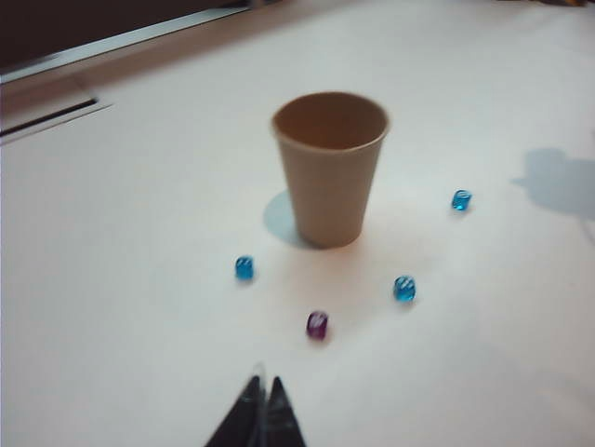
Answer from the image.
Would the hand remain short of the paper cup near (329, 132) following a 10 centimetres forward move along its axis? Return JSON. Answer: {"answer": true}
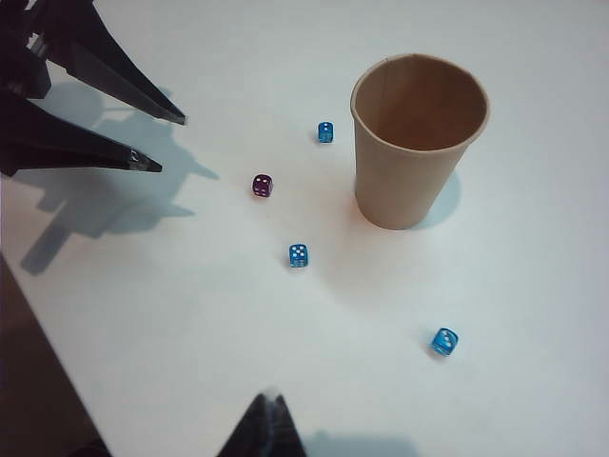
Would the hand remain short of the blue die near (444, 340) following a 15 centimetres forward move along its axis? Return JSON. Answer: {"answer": false}
